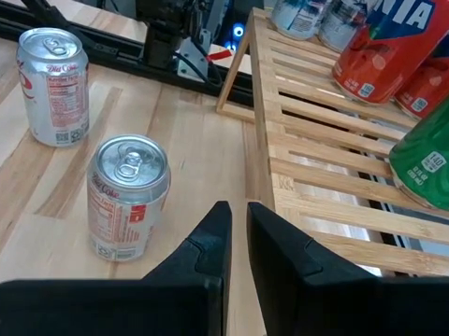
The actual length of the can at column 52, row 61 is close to 13 centimeters.
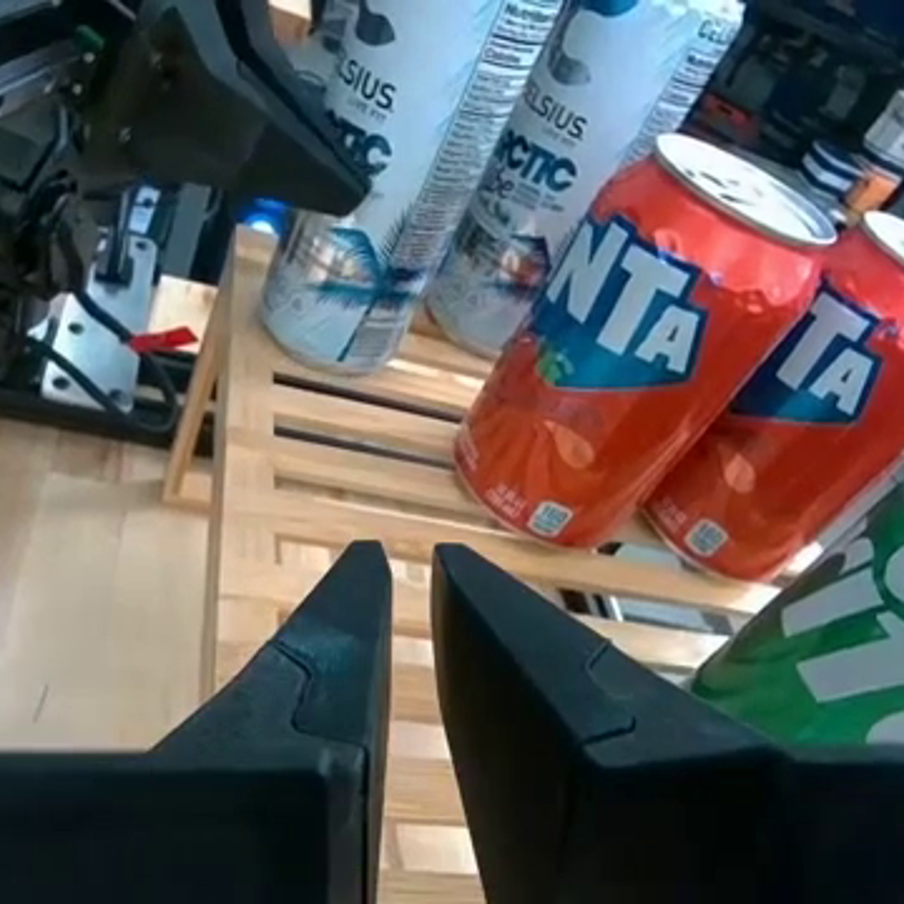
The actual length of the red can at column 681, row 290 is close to 13 centimeters.
